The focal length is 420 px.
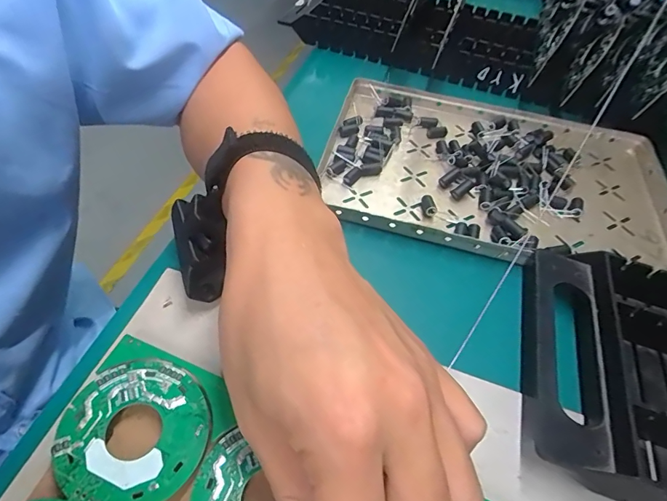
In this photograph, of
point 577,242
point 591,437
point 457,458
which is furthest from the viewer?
point 577,242

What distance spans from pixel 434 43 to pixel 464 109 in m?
0.086

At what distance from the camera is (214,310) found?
251 millimetres

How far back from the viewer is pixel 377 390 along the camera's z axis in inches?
5.47

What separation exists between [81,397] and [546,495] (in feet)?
0.766

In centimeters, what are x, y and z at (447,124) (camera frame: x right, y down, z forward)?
(10.6, -11.8, 40.8)

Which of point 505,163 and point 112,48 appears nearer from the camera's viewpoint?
point 112,48

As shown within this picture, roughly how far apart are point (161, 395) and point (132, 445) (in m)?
0.025

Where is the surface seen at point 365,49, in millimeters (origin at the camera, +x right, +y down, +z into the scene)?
(34, -223, 471)

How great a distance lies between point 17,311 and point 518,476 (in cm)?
32.4

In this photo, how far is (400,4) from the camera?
514 mm

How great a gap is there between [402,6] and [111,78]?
38.5 centimetres

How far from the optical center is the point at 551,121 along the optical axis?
41.4cm

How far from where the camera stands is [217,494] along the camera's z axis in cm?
18.3

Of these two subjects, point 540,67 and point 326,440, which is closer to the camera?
point 326,440

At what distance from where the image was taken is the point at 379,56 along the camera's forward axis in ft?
1.528

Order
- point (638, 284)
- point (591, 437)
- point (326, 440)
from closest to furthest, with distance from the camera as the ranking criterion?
point (326, 440)
point (591, 437)
point (638, 284)

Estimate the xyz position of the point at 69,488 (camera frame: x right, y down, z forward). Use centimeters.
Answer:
(-11.5, 10.4, 17.3)

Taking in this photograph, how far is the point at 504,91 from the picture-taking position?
1.485 ft

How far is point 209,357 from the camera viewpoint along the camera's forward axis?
0.777 ft

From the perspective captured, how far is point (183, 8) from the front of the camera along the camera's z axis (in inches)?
10.41

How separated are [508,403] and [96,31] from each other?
12.47 inches

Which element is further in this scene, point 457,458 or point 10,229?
point 10,229
